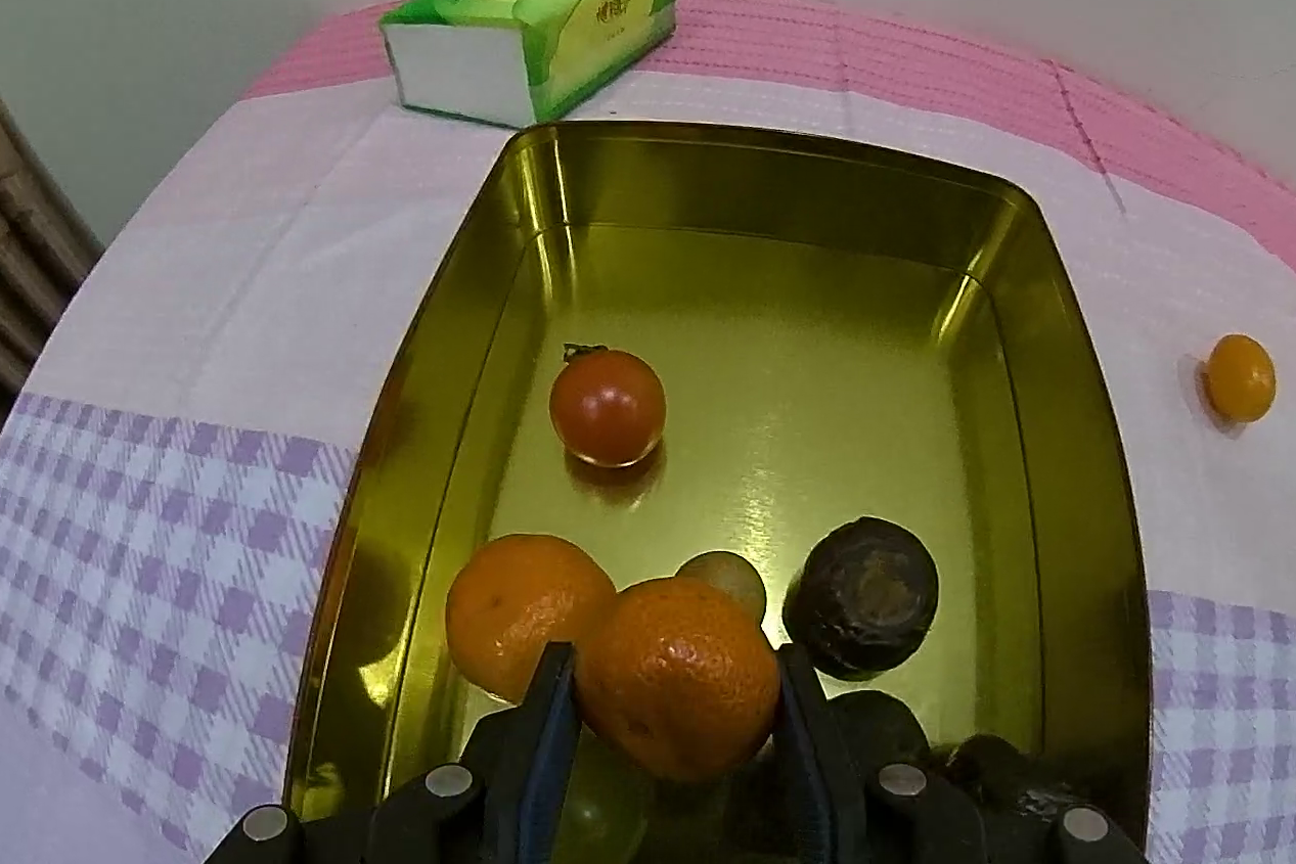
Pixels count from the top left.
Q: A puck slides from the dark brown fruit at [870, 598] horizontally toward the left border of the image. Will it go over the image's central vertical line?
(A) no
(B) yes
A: B
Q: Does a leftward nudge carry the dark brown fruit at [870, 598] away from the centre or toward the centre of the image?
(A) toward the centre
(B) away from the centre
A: A
